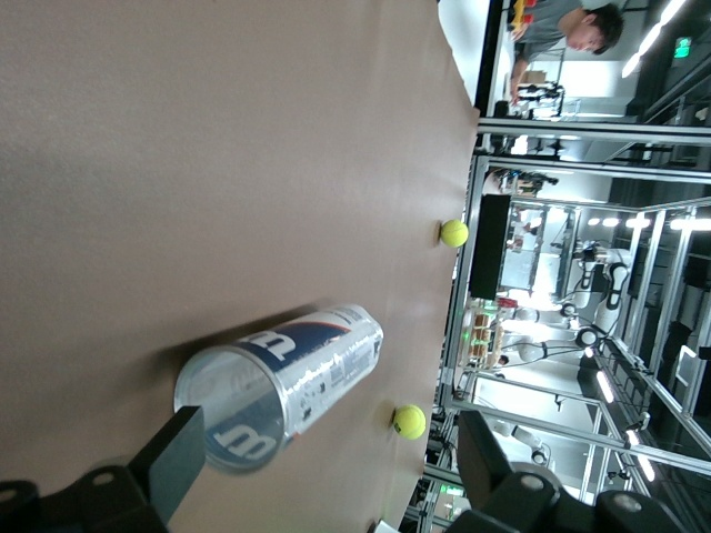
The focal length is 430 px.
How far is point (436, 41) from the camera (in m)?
0.728
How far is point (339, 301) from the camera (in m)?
0.489
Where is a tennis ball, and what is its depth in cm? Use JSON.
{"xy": [408, 421], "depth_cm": 86.8}
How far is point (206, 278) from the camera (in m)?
0.268
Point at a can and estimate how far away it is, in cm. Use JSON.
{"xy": [264, 385], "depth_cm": 24.6}
